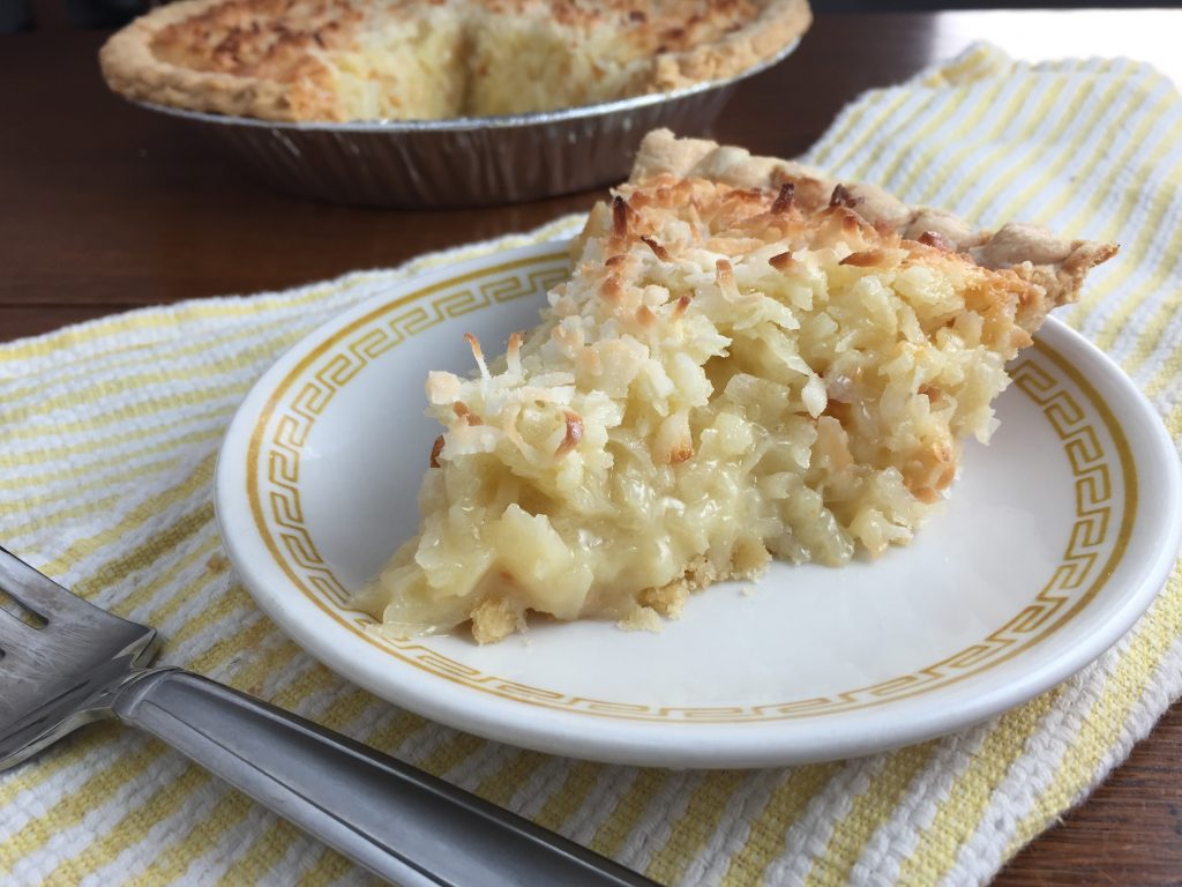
Q1. What's the camera depth reading for the aluminum pie pan?
A1. 21 inches.

